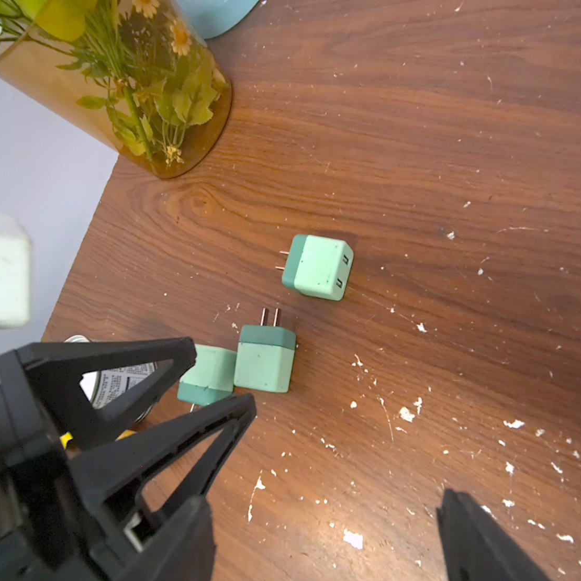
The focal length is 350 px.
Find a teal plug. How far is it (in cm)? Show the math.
Pixel: (318, 265)
Opposite edges: (287, 261), (349, 272)
Span in pixels = sqrt((349 - 287)^2 + (272 - 261)^2) = 63 px
True span: about 5.3 cm
Depth = focal length * true span / span in pixels = 350 * 5.3 / 63 = 29.4 cm
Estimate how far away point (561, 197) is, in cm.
24.2
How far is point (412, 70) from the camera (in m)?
0.33
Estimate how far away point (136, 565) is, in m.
0.07
